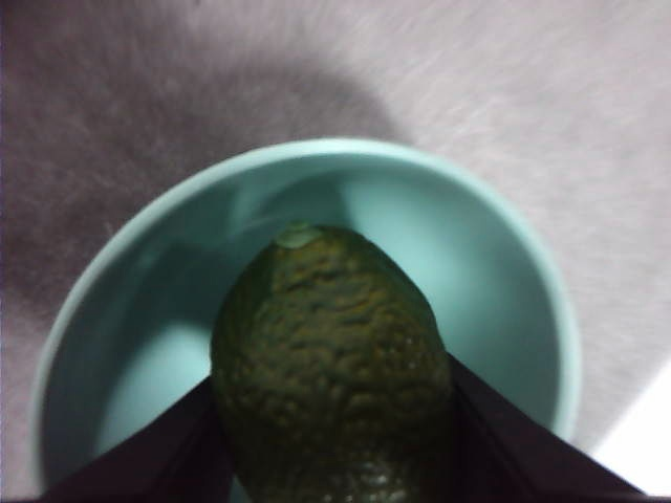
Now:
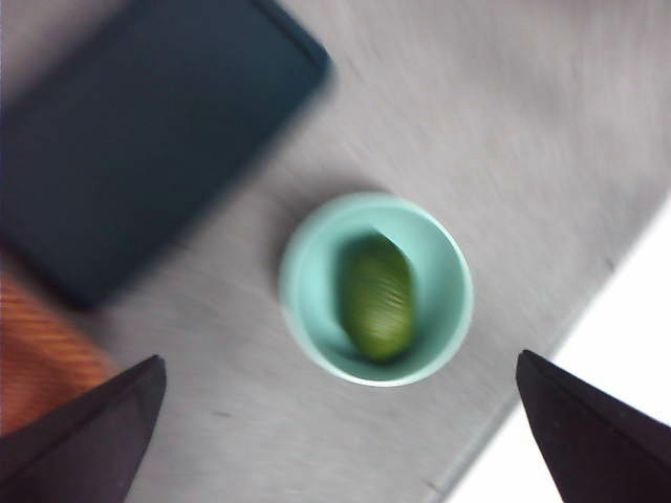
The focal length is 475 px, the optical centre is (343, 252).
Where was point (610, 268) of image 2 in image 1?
out of view
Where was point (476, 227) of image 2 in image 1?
[542, 207]
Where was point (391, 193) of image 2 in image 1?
[382, 113]
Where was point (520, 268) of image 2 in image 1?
[601, 291]
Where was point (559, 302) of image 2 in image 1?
[645, 350]
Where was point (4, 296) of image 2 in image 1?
out of view
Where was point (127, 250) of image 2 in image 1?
out of view
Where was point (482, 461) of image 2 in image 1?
out of view
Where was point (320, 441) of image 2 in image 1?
out of view
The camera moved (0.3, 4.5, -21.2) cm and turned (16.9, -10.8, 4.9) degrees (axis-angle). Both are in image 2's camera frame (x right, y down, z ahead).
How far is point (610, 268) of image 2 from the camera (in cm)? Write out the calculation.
Match in image 1: out of view, so can't triangulate
Estimated depth ~ 37.7 cm
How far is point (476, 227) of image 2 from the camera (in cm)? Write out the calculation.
Match in image 1: (542, 207)
Lens distortion: small
Corrected for the turn = (542, 207) rotated by (-16.9, 10.8, -4.9) degrees = (662, 328)
Disparity in x = 662 - 476 = 186 px
Pixels from centre = 662 - 343 = 319 px
Depth = (focal length * move right - pixels from centre * move ahead) / disparity = (475 * 0.3 - 319 * (-21.2)) / 186 = (142.5 - (-6762.8)) / 186 = 6905.3 / 186 = 37.1 cm
